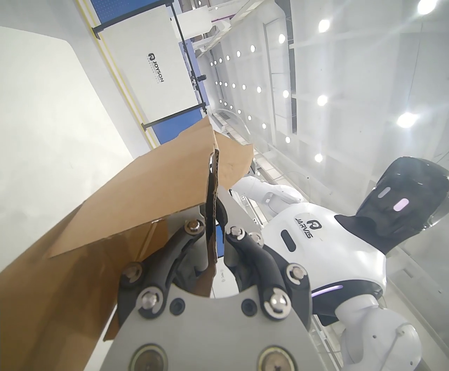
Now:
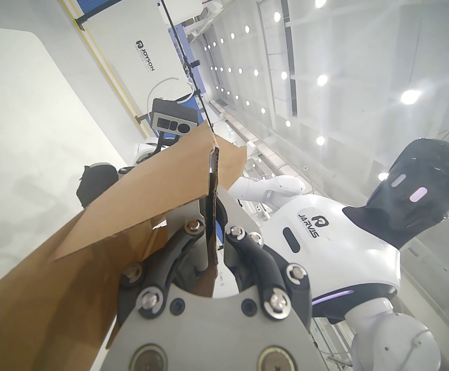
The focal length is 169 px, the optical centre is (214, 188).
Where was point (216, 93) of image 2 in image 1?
[219, 107]
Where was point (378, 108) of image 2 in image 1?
[375, 130]
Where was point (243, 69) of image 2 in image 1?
[246, 85]
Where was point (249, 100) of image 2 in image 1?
[251, 115]
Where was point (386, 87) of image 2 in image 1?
[383, 110]
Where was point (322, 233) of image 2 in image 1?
[315, 234]
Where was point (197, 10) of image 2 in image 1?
[206, 27]
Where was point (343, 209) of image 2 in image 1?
[335, 216]
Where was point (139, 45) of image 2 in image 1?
[151, 58]
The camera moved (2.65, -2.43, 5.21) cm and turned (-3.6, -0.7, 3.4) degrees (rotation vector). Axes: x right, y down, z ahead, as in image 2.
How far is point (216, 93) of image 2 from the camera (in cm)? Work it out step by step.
Match in image 1: (219, 107)
Lens distortion: small
With the camera's turn undone = (219, 107) rotated by (3.6, 0.7, -3.4) degrees = (216, 93)
Parallax in x = 216 - 216 = 0 px, too small to triangulate
Estimated depth ~ 789.8 cm
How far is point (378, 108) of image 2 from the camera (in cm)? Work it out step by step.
Match in image 1: (375, 130)
Lens distortion: too large to triangulate
Estimated depth ~ 340.3 cm
